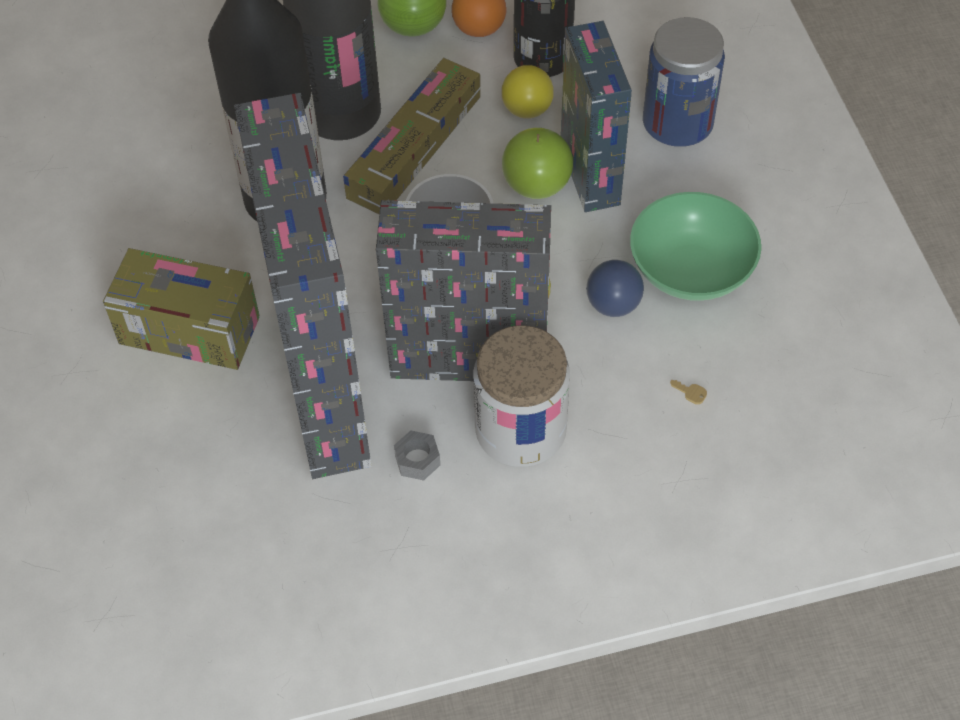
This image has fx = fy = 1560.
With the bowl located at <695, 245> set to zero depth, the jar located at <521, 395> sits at -0.8 feet.
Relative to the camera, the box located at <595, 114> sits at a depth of 4.9 feet.
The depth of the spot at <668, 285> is 5.1 feet.
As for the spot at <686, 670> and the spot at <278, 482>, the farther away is the spot at <686, 670>.
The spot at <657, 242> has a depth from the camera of 5.2 feet.
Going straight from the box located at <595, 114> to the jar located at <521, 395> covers 1.0 feet.
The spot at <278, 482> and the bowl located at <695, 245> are 1.6 feet apart.
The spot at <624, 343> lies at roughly 5.0 feet from the camera.
